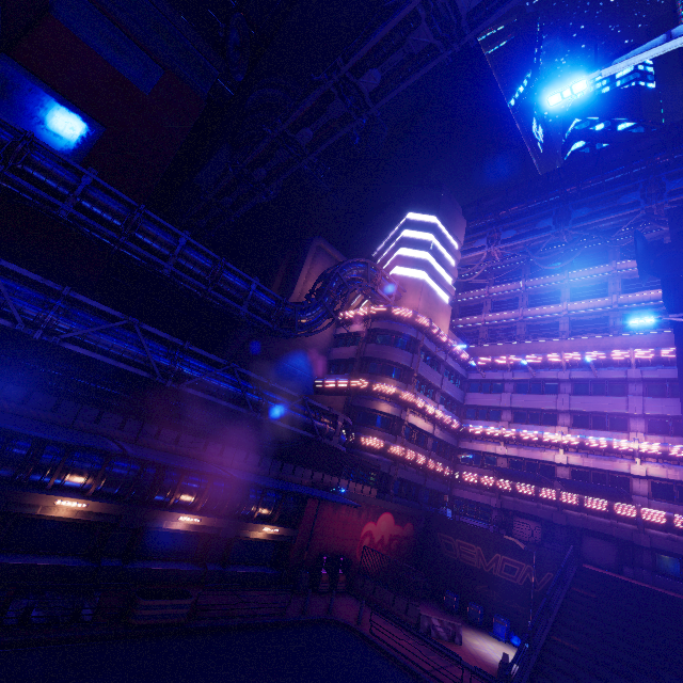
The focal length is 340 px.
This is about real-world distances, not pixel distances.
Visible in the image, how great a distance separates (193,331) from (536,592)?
124 feet

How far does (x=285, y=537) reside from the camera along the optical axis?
68.5 feet

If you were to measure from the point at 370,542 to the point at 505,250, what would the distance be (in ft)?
127

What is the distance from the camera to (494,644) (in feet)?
68.7

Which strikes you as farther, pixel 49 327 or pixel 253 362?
pixel 253 362

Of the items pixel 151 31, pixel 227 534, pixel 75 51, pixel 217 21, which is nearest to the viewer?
pixel 227 534

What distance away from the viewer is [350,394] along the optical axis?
1230 inches

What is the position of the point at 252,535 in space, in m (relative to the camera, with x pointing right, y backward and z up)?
(-5.07, -19.44, -11.02)

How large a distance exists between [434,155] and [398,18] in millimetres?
58314

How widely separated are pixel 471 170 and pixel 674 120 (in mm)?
41049

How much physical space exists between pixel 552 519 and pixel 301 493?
23233mm

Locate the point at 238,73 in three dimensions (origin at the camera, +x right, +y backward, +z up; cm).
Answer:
(-1133, -3756, 2952)

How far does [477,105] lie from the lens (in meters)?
61.1

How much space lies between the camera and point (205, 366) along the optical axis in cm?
1803

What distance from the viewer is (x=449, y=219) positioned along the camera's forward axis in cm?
4047

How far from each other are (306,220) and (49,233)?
151 feet

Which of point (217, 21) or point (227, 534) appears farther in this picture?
point (217, 21)

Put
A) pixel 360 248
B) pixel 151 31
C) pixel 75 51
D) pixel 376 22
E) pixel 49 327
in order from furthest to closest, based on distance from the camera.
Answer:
pixel 360 248 > pixel 151 31 > pixel 75 51 > pixel 376 22 > pixel 49 327

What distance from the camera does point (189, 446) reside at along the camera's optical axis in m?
17.5

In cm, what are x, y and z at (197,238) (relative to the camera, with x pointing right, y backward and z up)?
(-1412, -3359, 1013)

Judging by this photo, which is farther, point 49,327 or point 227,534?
point 227,534

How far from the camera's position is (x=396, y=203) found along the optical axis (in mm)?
41531

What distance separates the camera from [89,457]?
14938 mm
